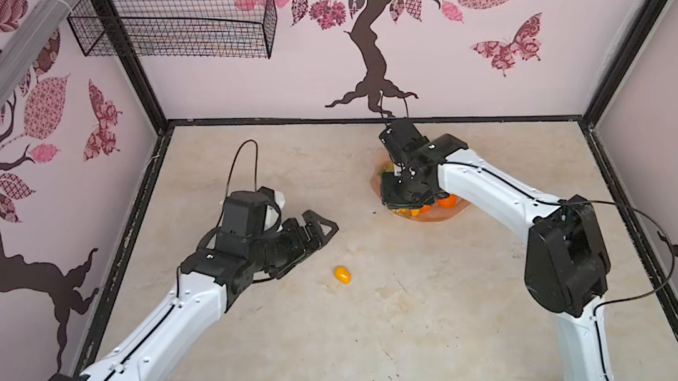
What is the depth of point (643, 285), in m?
0.935
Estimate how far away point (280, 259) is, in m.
0.726
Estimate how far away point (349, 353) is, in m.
0.856
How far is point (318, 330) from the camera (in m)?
0.884
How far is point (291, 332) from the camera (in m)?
0.881
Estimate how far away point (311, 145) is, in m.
1.187
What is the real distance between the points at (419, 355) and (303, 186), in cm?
46.6
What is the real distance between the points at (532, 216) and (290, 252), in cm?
38.0
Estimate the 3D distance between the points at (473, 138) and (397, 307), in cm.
50.4
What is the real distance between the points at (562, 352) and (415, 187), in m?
0.329
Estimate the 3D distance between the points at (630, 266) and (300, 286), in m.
0.701
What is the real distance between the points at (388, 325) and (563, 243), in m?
0.448
